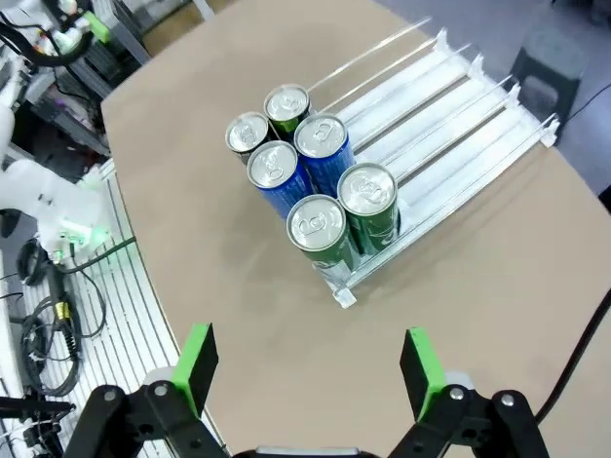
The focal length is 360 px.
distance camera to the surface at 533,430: 7.6 centimetres.
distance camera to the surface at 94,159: 199.4 centimetres.
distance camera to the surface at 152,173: 64.5 centimetres.
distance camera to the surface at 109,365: 61.4 centimetres.
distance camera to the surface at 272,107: 36.9 centimetres.
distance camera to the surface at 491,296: 36.2 centimetres.
